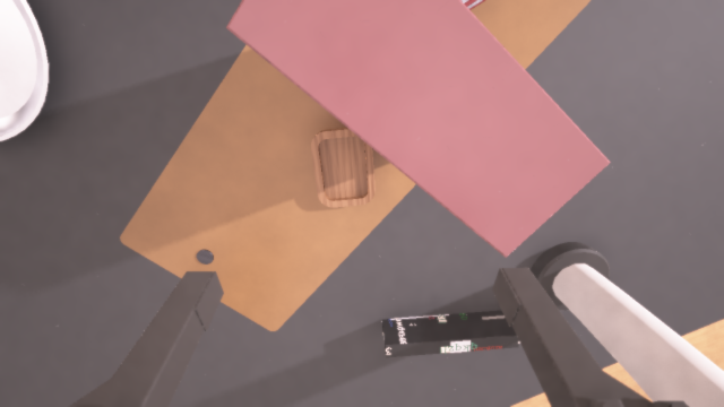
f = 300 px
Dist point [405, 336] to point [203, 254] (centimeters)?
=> 27 centimetres.
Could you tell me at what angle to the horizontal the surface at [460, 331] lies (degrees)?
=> 90°.
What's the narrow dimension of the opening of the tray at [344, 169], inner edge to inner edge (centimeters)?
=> 5 centimetres.
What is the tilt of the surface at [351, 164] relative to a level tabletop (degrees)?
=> 0°.
